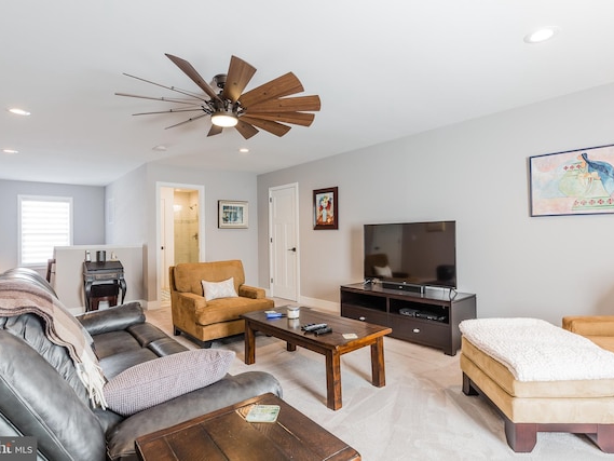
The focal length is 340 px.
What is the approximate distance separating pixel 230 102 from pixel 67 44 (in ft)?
3.30

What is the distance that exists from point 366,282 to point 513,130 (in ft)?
7.74

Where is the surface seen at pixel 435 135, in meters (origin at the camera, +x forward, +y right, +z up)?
(3.94, 1.47, 1.09)

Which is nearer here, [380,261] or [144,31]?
[144,31]

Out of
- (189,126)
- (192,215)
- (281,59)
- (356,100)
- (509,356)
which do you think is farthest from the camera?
(192,215)

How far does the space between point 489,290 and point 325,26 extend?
293cm

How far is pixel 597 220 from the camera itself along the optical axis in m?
2.87

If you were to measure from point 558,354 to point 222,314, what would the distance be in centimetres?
271

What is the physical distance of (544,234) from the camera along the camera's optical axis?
3153 mm

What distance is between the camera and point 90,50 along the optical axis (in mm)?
2176

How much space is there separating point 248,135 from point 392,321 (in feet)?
7.98

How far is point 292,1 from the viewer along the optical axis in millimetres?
1770

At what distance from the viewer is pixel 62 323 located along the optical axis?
1.32 metres

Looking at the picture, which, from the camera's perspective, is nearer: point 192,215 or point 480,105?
point 480,105

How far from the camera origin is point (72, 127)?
3.67m

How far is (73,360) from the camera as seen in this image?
49.1 inches

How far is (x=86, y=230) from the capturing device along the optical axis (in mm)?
7851

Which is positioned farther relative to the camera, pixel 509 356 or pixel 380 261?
pixel 380 261

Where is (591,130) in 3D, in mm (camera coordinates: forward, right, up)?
(2899, 2399, 846)

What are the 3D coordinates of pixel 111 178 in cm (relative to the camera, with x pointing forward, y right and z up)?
(690, -391, 104)

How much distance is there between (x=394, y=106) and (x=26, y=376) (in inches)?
126

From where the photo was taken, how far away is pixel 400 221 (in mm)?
4303

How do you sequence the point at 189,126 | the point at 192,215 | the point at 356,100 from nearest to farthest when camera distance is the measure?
the point at 356,100, the point at 189,126, the point at 192,215
